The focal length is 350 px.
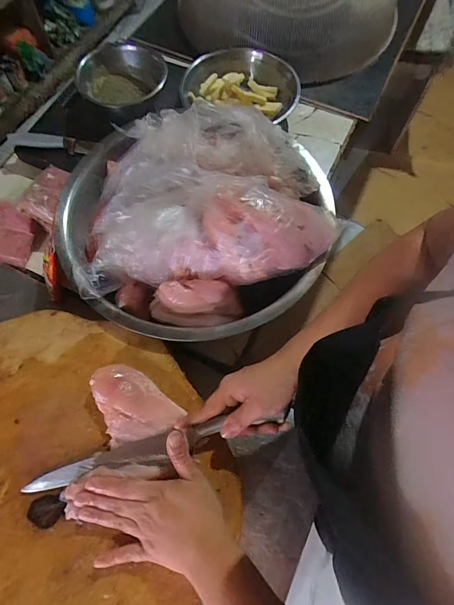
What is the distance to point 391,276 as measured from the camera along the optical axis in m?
0.39

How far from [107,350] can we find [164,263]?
0.14 meters

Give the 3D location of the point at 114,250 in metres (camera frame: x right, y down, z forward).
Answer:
(-0.153, -0.071, 0.477)

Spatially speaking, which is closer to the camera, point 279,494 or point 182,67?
point 279,494

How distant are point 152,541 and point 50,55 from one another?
2.64 m

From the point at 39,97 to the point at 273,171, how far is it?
82.64 inches

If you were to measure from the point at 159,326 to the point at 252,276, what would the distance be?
0.14 m

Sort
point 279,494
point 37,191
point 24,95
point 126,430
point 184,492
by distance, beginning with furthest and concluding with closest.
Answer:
point 24,95
point 37,191
point 279,494
point 126,430
point 184,492

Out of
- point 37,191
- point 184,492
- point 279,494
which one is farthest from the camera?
point 37,191

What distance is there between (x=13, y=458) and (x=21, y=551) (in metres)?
0.10

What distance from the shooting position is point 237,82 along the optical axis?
2.600 ft

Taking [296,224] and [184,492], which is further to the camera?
[296,224]

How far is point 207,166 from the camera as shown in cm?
59.1

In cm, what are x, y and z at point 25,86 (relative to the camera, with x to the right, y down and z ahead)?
(-115.0, -123.0, 200.9)

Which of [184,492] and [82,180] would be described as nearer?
[184,492]

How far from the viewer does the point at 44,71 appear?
82.17 inches

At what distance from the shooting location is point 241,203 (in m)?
0.47

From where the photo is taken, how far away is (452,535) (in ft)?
0.55

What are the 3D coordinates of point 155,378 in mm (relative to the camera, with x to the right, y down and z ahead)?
(-94, 100, 462)

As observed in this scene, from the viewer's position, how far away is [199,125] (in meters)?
0.57

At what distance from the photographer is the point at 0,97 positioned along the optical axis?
2036 mm

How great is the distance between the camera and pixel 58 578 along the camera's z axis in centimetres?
39.0

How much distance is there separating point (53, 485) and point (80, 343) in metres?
0.17
